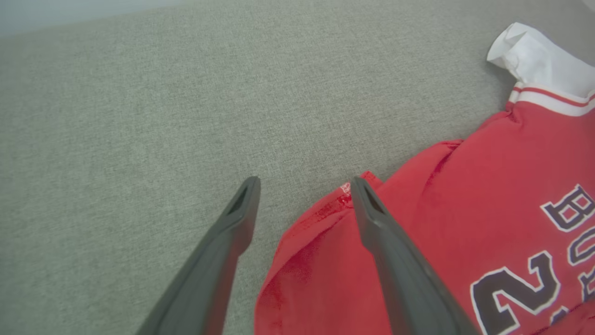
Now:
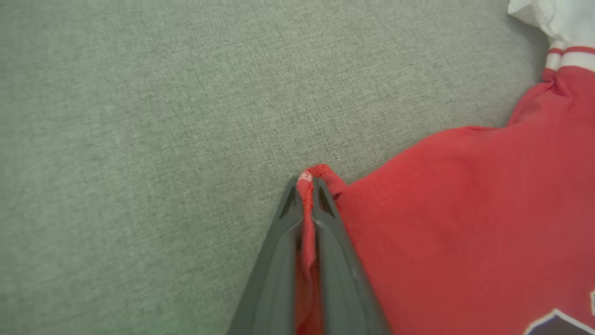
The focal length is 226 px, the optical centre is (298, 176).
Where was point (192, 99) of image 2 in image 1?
[272, 111]
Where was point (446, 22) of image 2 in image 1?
[435, 67]
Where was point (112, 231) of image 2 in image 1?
[230, 180]
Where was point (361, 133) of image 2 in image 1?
[371, 137]
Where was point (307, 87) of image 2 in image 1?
[338, 107]
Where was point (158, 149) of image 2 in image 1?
[253, 138]
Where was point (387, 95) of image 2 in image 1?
[389, 115]
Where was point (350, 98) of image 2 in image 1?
[365, 116]
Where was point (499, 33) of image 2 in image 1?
[475, 75]
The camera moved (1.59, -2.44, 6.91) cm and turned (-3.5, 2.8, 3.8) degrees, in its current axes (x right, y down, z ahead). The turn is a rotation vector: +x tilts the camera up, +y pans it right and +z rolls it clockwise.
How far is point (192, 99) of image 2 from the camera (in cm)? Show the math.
Same point in image 1: (272, 111)
Lens distortion: small
Corrected for the turn = (272, 111) rotated by (3.5, -2.8, -3.8) degrees = (255, 98)
Disparity in x = 255 - 192 = 63 px
Pixels from centre = 255 - 298 = -43 px
Depth = (focal length * move right - pixels from centre * move ahead) / disparity = (226 * 1.59 - (-43) * 6.91) / 63 = (359.34 - (-297.13)) / 63 = 656.47 / 63 = 10.4 cm
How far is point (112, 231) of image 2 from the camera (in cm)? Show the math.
Same point in image 1: (230, 180)
Lens distortion: too large to triangulate
Depth by eye ~ 8.2 cm
